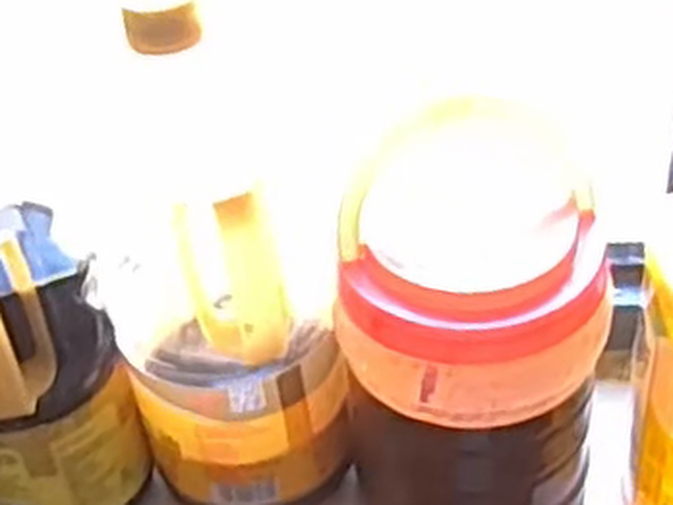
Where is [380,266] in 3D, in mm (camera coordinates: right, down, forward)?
(19, 6, 495)

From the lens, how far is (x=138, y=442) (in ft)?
1.992

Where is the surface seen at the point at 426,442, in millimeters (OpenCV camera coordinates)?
(43, 90, 548)

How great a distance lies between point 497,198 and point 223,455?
182mm

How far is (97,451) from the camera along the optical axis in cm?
58.2

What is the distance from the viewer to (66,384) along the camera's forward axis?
1.822ft

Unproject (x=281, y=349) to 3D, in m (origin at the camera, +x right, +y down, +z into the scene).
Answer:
(-0.025, 0.044, 0.534)

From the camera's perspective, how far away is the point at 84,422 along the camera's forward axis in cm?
56.8

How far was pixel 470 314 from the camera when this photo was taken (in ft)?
1.601

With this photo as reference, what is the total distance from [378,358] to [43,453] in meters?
0.176

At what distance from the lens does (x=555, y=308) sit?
0.494 metres

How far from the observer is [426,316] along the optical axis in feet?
1.597

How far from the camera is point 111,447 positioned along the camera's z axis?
1.932 feet

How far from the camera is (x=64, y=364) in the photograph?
55.2 cm

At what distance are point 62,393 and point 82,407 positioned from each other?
0.014 m
